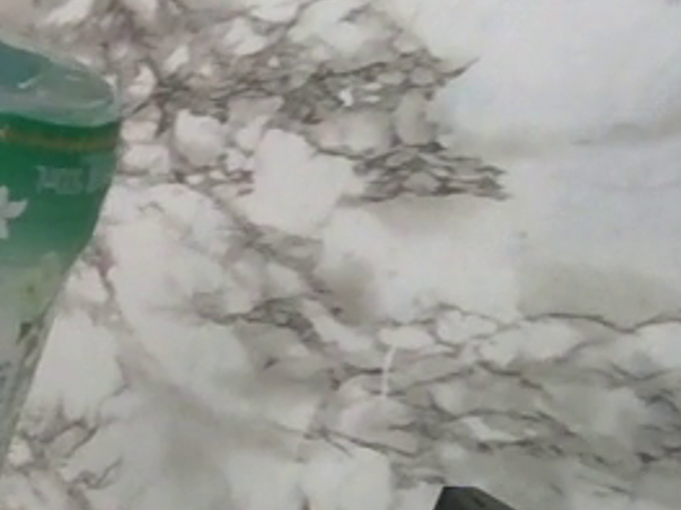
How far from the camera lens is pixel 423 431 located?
15.96 inches

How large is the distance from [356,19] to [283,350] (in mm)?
141

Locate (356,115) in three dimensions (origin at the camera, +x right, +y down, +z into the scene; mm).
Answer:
(4, -56, 468)

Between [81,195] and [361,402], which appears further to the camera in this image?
[361,402]

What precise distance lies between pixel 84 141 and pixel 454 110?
0.22m

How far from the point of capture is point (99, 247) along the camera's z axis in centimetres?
54.3

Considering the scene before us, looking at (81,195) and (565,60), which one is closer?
(81,195)

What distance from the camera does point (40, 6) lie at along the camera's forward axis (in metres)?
0.64

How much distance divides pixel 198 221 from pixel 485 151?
14.2cm

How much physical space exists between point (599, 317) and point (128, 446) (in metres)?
0.22

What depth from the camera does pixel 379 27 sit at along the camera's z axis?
47.4cm

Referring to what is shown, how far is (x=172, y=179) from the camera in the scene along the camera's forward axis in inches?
20.66

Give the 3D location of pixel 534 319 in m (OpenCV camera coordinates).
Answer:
(0.063, 0.023, 0.393)

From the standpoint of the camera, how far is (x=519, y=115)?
42.2 centimetres

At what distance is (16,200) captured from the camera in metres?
0.24

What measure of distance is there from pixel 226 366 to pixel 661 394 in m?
0.18

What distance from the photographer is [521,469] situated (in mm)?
379

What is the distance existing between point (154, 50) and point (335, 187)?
0.494 feet

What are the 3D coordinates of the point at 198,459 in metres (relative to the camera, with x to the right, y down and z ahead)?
(-0.060, 0.086, 0.464)

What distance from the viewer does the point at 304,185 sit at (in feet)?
1.55
